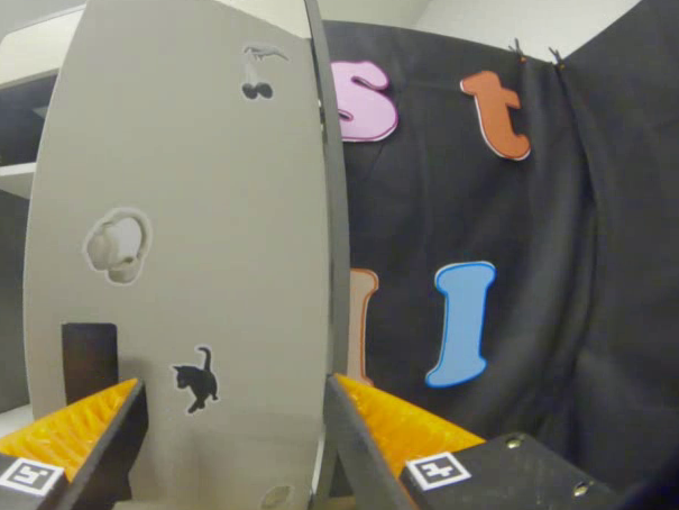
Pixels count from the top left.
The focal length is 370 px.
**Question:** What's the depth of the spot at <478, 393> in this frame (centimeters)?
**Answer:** 80.7 cm

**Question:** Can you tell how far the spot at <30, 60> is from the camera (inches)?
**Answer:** 12.4 in

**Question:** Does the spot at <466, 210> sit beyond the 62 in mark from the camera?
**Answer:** no

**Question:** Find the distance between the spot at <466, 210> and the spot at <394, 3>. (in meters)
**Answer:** 1.895 m

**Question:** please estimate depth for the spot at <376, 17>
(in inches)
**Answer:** 74.1 in

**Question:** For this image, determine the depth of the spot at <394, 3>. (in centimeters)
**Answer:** 175.4 cm

